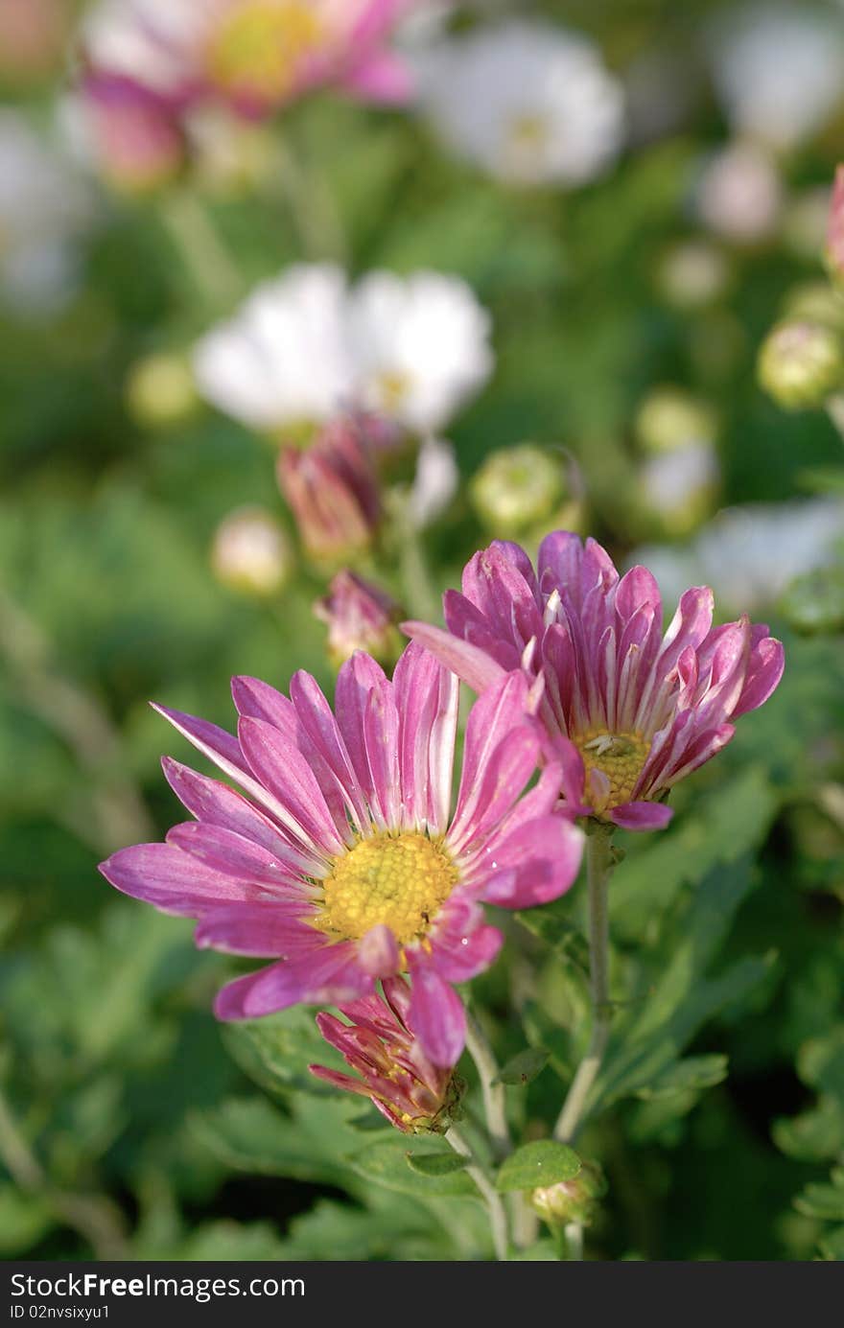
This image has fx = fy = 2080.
Input: narrower than 7.5 cm, the pink chrysanthemum flower at pixel (361, 840)?
Output: Yep
Input: Is the pink petal at pixel (175, 879)'s width bigger than 2 cm?
Output: Nope
Input: Planning a pinch grasp: is the yellow disc floret at pixel (386, 887) narrower than the 3 cm finger gap?
Output: Yep
